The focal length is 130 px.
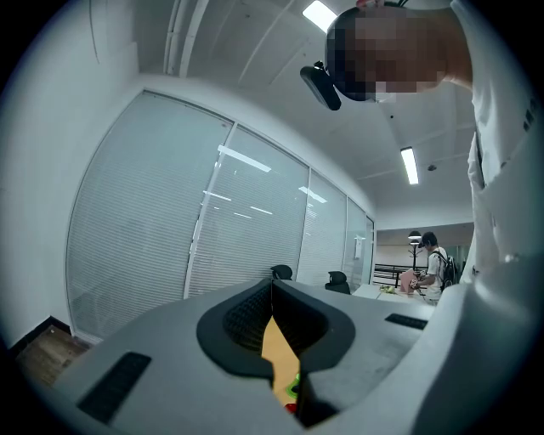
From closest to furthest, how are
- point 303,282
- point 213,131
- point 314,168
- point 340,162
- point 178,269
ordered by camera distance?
point 178,269
point 213,131
point 303,282
point 314,168
point 340,162

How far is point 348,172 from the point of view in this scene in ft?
8.02

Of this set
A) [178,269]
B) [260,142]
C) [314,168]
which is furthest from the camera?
[314,168]

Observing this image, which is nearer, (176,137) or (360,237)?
(176,137)

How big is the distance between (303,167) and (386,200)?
11.251 feet

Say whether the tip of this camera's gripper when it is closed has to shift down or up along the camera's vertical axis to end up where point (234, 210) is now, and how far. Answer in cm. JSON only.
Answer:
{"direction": "up", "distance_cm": 12.5}

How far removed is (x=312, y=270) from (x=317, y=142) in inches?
79.32

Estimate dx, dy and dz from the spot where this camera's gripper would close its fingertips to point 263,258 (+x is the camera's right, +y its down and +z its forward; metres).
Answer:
(-0.080, 0.334, 1.087)

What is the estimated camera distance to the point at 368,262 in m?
2.78

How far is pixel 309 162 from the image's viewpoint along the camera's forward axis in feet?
5.63

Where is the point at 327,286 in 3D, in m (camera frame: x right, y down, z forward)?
(0.694, 0.832, 1.374)

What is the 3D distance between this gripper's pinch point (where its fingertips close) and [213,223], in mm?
993

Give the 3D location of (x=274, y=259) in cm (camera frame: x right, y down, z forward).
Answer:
(3.6, 41.8, 126.3)

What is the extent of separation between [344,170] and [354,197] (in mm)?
634

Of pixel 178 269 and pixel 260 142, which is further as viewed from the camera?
pixel 260 142

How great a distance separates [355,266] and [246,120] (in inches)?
123.08

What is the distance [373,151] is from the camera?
213.4 cm

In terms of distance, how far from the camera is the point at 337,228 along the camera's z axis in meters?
1.96

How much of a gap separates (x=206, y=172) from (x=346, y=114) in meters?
2.38

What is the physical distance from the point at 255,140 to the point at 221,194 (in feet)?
2.37

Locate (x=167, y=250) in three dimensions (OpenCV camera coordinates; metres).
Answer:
(-0.750, 0.233, 0.775)

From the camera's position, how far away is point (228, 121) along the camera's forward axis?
109.1 centimetres

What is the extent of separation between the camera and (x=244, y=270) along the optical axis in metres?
1.09

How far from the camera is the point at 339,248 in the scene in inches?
77.06

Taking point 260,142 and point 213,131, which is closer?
point 213,131

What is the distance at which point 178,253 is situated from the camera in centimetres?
81.5

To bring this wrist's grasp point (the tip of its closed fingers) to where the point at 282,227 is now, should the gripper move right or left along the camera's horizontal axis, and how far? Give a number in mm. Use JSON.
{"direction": "right", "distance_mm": 120}
